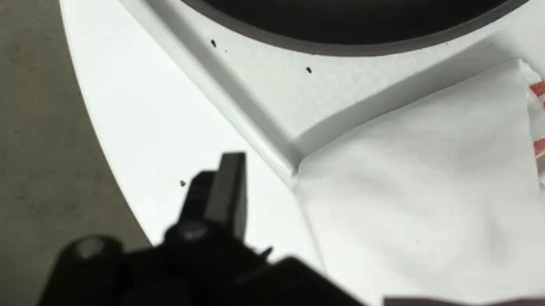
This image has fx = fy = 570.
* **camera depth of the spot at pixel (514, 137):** 15 in
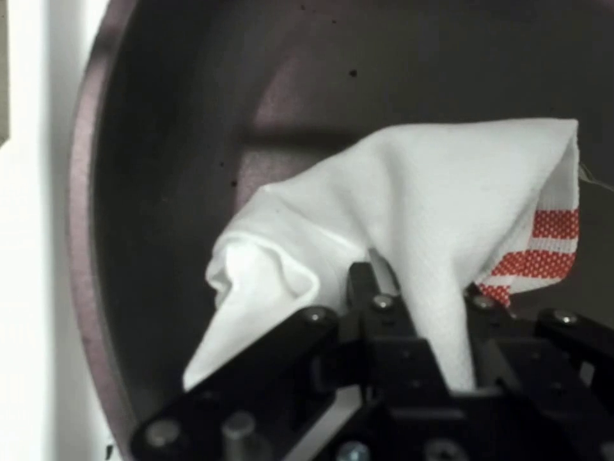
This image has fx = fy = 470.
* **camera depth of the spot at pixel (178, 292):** 6 in
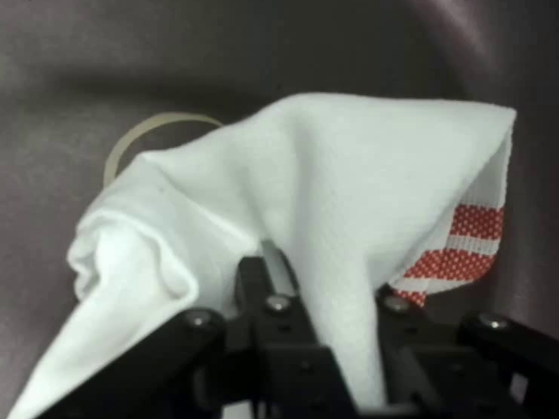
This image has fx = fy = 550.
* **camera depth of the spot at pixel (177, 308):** 6 in
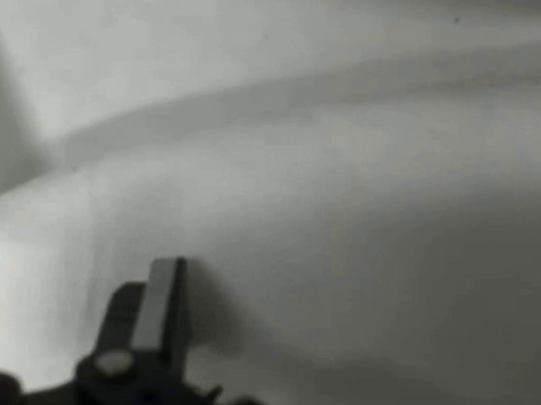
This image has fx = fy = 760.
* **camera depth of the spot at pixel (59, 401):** 4 in
